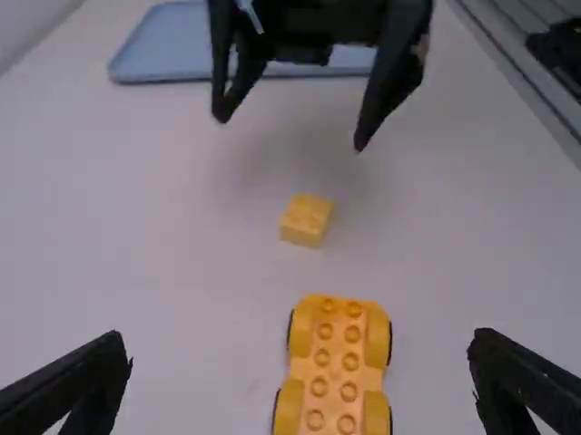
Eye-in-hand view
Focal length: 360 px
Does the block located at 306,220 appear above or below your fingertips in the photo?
above
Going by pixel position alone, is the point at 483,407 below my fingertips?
yes
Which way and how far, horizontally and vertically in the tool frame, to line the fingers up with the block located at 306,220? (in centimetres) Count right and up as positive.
[0.6, -4.6]
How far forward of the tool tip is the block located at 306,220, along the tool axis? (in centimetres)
17.3
